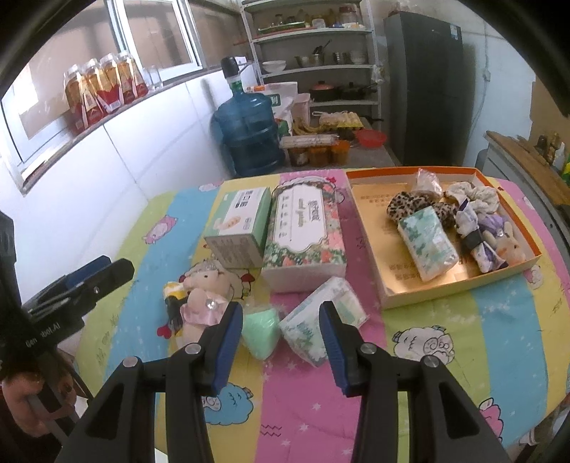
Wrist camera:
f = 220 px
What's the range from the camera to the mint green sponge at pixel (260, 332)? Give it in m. Close to 0.194 m.
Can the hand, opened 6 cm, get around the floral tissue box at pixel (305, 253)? No
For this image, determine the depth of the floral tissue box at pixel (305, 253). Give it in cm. Close to 21.1 cm.
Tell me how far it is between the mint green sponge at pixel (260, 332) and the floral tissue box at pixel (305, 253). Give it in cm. I get 8.7 cm.
